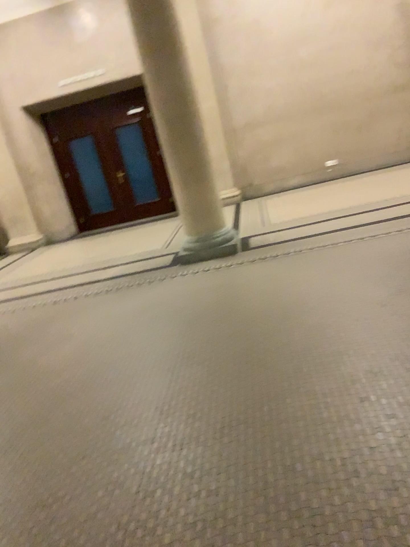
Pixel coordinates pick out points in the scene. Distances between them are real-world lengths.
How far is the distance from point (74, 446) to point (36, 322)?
8.48 ft

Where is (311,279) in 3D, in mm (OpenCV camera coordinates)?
(917, 105, 3871)

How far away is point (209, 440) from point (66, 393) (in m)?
1.27

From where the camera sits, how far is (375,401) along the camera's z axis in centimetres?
213

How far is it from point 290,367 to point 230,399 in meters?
0.41

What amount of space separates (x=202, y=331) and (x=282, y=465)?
1638mm

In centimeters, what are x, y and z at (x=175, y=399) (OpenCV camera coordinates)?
(-17, 76, 260)

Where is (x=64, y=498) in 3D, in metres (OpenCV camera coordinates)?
(-0.63, 1.03, 2.04)

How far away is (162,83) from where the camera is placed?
4953mm

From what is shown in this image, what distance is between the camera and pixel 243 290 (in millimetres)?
4078

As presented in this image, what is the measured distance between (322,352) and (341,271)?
136cm

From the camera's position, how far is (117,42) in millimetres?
4949

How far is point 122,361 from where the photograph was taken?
3.29 meters

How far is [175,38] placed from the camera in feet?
16.0

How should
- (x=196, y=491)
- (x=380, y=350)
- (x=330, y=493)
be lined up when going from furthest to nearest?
1. (x=380, y=350)
2. (x=196, y=491)
3. (x=330, y=493)

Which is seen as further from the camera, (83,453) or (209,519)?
(83,453)

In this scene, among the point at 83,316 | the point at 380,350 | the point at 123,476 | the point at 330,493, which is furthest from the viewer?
the point at 83,316

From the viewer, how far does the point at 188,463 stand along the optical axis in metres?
2.05

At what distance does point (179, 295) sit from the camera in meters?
4.42

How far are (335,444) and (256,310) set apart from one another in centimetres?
171

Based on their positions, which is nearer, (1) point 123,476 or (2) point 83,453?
(1) point 123,476

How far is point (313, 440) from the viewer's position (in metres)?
1.98
